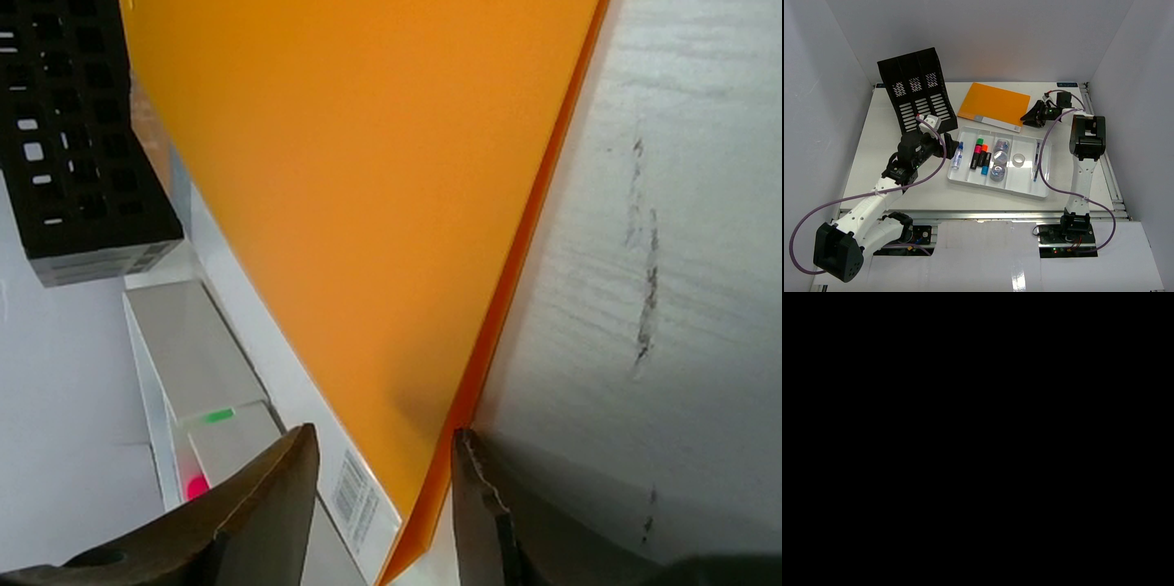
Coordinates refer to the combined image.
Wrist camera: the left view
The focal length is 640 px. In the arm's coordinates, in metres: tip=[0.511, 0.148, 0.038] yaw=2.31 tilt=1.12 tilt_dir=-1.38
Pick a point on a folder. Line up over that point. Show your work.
Folder: at (365, 180)
Where the gripper would land: (418, 429)
Gap right in the image ~ -0.027 m
Gap up in the image ~ 0.055 m
Image right, in the arm's axes = (cos(yaw), sin(yaw)) = (cos(2.31), sin(2.31)) = (-0.674, 0.739)
Image up, in the arm's axes = (-sin(yaw), cos(yaw)) = (-0.739, -0.674)
Move = gap right * image right + gap up * image up = -0.027 * (-0.674, 0.739) + 0.055 * (-0.739, -0.674) = (-0.022, -0.057) m
Target = tip + move = (0.511, 0.148) + (-0.022, -0.057) = (0.489, 0.091) m
Distance to move = sqrt((-0.022)**2 + (-0.057)**2) = 0.061 m
Lined up before moving (within 0.02 m)? 0.061 >= 0.02, so no
